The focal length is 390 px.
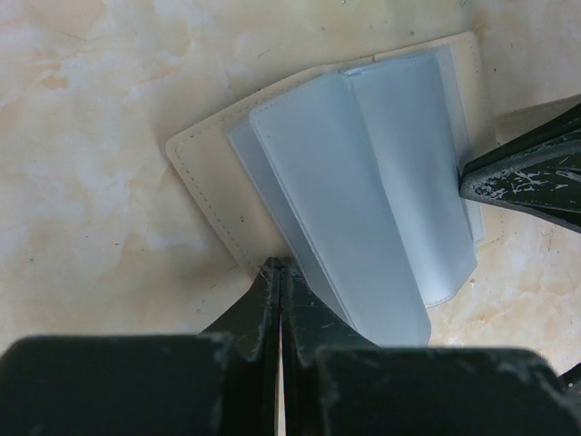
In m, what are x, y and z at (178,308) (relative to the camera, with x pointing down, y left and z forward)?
(0.033, 0.041, 0.141)

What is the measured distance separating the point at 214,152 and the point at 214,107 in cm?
1.6

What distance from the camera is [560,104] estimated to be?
17.6 centimetres

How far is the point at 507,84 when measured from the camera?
0.20 m

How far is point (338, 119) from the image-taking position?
0.14m

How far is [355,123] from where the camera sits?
14.7 cm

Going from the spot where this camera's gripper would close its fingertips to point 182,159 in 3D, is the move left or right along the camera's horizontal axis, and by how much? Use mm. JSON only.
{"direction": "left", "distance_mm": 34}

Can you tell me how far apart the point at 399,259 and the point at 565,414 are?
13.1 centimetres

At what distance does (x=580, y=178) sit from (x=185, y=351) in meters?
0.16

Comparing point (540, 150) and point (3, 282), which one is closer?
point (3, 282)

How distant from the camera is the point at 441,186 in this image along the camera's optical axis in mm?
174

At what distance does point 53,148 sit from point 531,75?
0.22 m

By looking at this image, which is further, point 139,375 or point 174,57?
point 174,57

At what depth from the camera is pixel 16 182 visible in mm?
117

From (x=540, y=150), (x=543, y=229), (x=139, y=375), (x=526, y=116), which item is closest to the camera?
(x=139, y=375)

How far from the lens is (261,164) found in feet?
0.46

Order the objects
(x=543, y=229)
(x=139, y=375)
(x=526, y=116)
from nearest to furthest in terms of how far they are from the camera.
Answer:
(x=139, y=375), (x=526, y=116), (x=543, y=229)

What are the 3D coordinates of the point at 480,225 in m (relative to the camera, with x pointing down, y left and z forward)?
(0.004, -0.095, 0.197)

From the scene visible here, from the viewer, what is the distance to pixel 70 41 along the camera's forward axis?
11.9 centimetres

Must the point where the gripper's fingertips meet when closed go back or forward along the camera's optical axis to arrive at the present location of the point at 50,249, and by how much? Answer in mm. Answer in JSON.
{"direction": "back", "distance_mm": 26}

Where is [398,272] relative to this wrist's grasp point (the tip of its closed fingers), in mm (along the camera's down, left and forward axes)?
(3, -47, 10)

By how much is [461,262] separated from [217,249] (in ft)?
0.38

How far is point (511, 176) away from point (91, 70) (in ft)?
0.52

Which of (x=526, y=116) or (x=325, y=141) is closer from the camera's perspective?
(x=325, y=141)

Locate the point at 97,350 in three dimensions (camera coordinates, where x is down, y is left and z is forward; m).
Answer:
(0.011, 0.016, 0.033)

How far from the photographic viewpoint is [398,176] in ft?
0.53

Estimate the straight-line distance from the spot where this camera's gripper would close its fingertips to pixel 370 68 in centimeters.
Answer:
8.7
